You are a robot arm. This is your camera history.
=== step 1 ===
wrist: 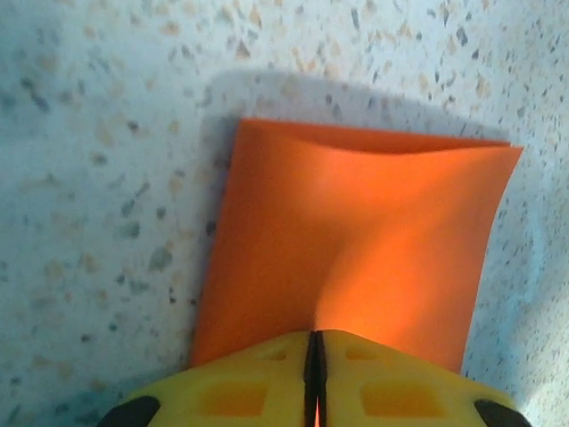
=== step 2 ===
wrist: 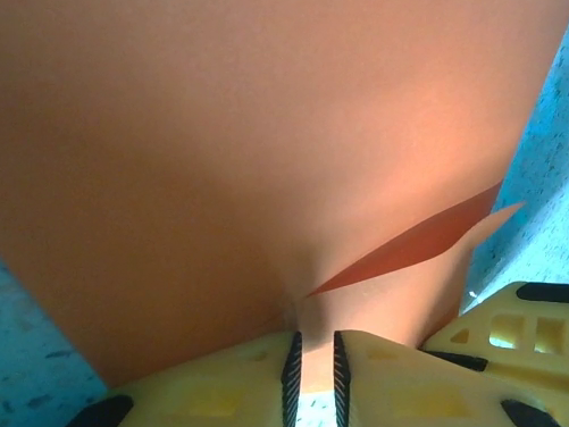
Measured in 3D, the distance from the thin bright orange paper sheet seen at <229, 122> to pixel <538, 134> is 11 cm.
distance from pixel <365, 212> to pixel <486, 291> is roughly 11 cm
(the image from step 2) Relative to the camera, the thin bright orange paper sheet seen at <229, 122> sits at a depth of 6 cm.
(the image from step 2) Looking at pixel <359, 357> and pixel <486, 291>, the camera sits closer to pixel <359, 357>.
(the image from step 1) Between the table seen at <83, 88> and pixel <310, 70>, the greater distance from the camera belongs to pixel <310, 70>.
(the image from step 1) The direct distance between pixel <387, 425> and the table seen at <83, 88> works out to 6 cm.
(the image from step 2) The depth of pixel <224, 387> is 7 cm.
